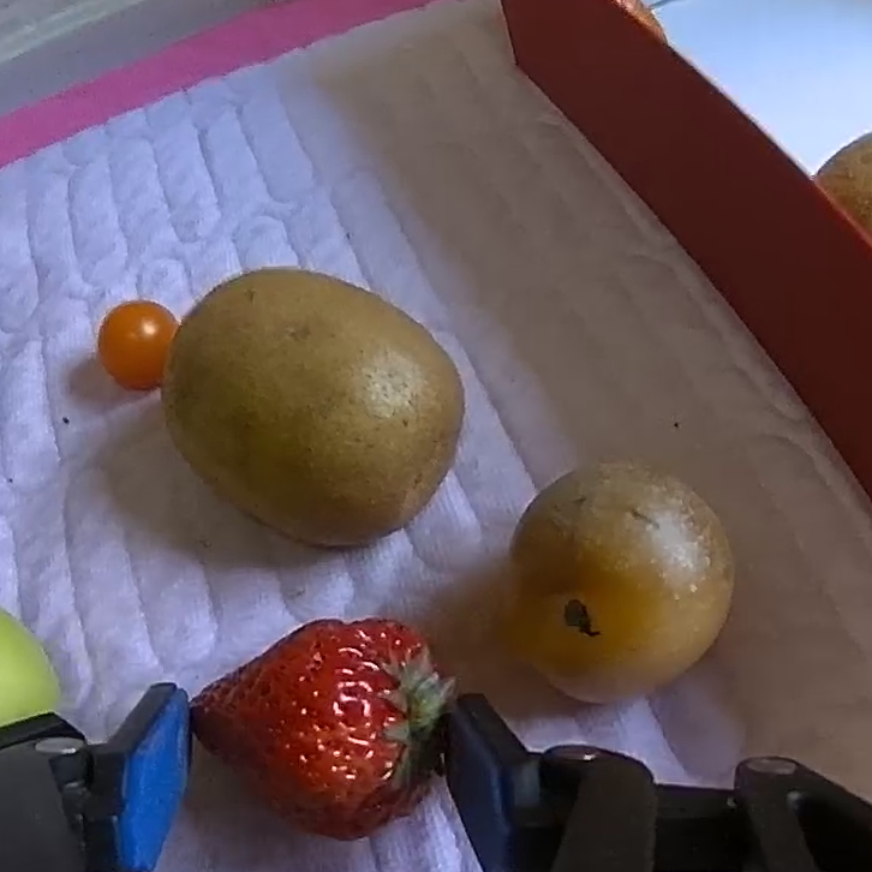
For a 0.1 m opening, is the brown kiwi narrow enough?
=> yes
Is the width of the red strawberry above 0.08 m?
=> no
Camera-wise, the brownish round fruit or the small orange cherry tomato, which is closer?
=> the brownish round fruit
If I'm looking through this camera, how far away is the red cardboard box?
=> 0.167 m
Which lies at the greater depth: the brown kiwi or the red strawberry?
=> the brown kiwi
